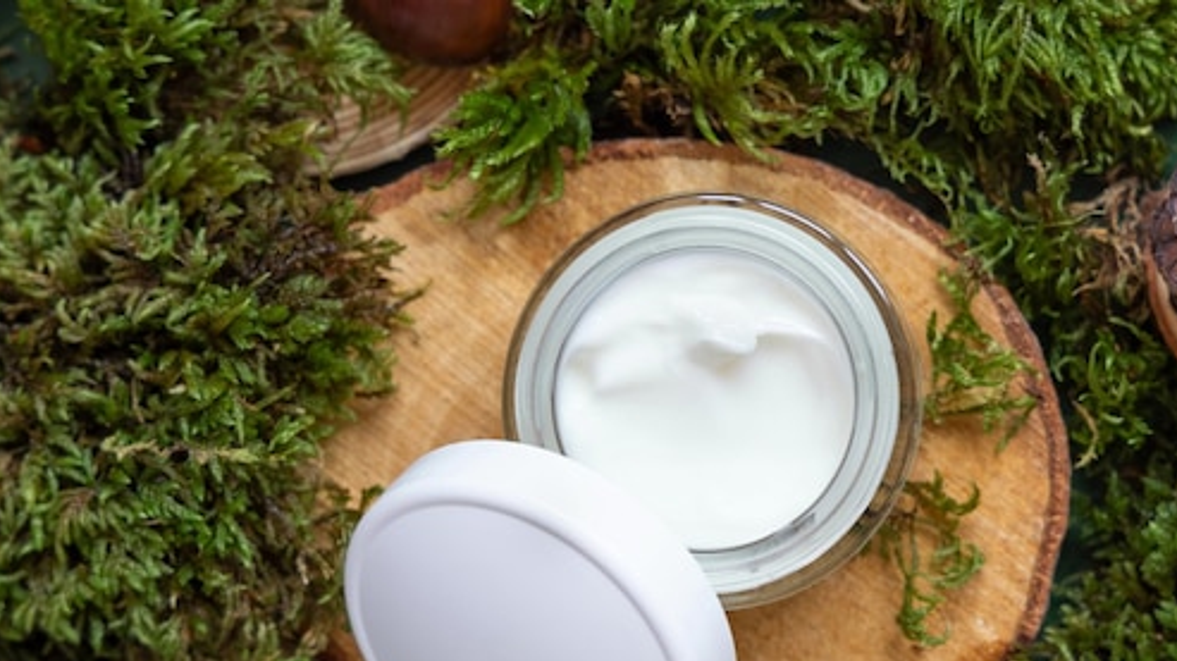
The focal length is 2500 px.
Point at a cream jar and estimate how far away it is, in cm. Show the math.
Pixel: (724, 385)
Opposite edges: (562, 256), (886, 514)
Span in the image = sqrt((886 - 562)^2 + (514 - 256)^2) = 414 px
True span: about 6.4 cm
Depth = focal length * true span / span in the image = 2500 * 6.4 / 414 = 38.6 cm
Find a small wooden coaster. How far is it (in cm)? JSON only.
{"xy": [791, 650], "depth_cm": 39.9}
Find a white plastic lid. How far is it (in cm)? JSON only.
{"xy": [540, 626], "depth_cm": 36.7}
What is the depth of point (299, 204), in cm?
39.7
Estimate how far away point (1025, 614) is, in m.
0.40
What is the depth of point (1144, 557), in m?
0.40
